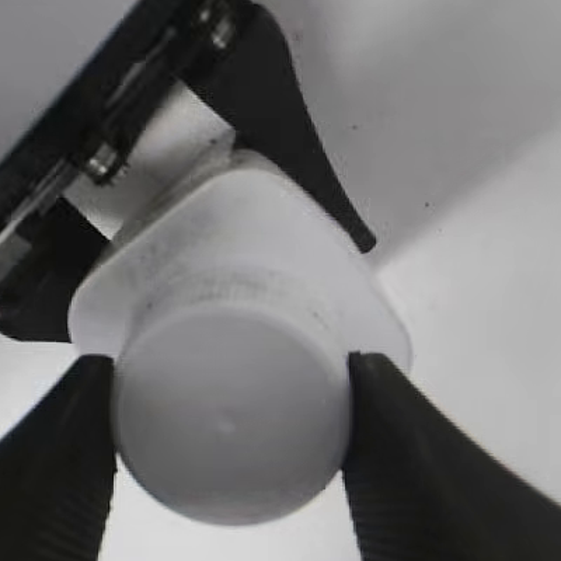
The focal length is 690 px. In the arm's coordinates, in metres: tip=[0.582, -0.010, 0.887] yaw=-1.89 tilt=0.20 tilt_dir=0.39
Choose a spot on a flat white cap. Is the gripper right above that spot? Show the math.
Flat white cap: at (229, 429)
Going straight down, the gripper lands at: (232, 406)
Error right in the picture ≈ 0.002 m
Error up in the picture ≈ 0.005 m, after correcting for the viewing angle (in raw pixels, the point is below the landing spot)
Picture right, in the arm's axes = (cos(yaw), sin(yaw)) = (cos(-1.89), sin(-1.89)) = (-0.314, -0.949)
Picture up, in the arm's axes = (-sin(yaw), cos(yaw)) = (0.949, -0.314)
Move = error right * picture right + error up * picture up = 0.002 * (-0.314, -0.949) + 0.005 * (0.949, -0.314) = (0.004, -0.003) m
Target = tip + move = (0.582, -0.010) + (0.004, -0.003) = (0.586, -0.013) m
Distance to move = sqrt(0.004^2 + (-0.003)^2) = 0.005 m
Lined up (within 0.02 m)? 0.005 < 0.02, so yes
